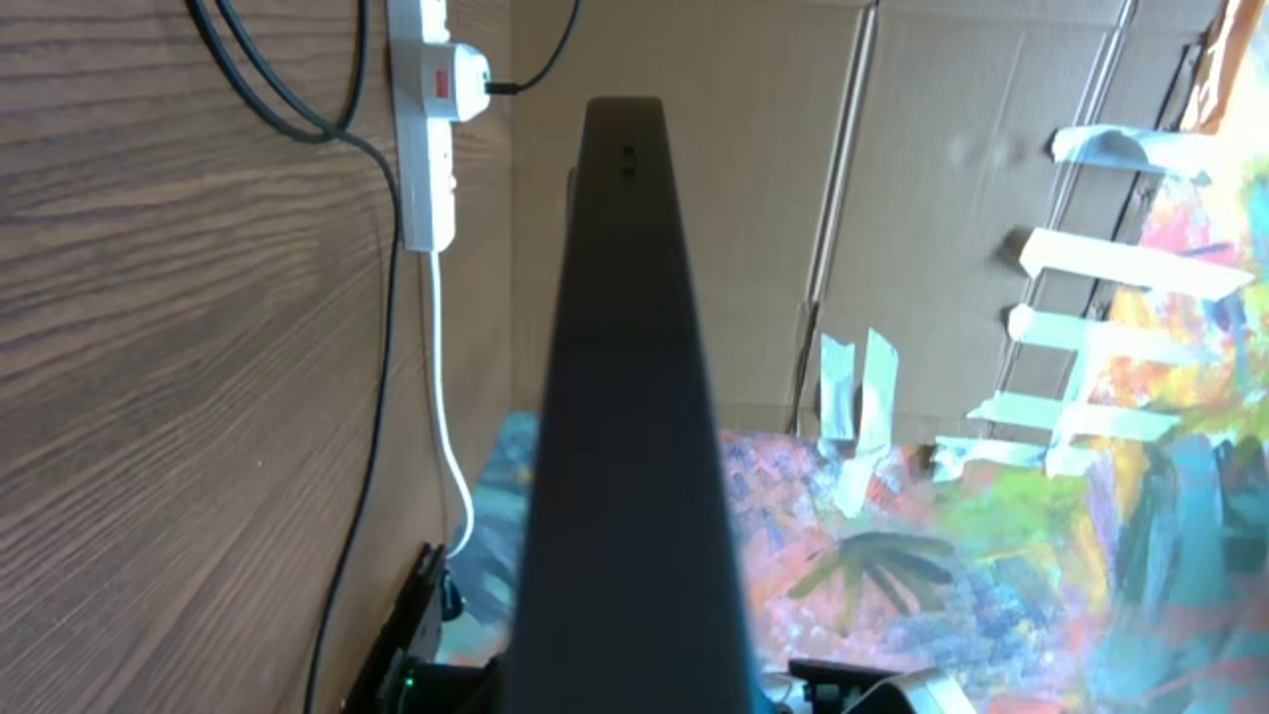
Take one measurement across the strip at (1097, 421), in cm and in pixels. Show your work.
Real size ≈ 30.3 cm
Opposite edges: (981, 406), (1166, 430)
Size in the image = √((1166 - 981)² + (430 - 406)²) = 187 px
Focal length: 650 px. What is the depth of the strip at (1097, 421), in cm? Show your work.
Depth = focal length · real size / size in the image = 650 · 30.3 / 187 = 105.3 cm
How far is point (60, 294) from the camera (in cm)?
20.3
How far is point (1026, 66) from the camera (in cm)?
80.7
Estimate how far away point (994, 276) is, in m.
0.916
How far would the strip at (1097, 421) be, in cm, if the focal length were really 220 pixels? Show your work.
Depth = focal length · real size / size in the image = 220 · 30.3 / 187 = 35.6 cm
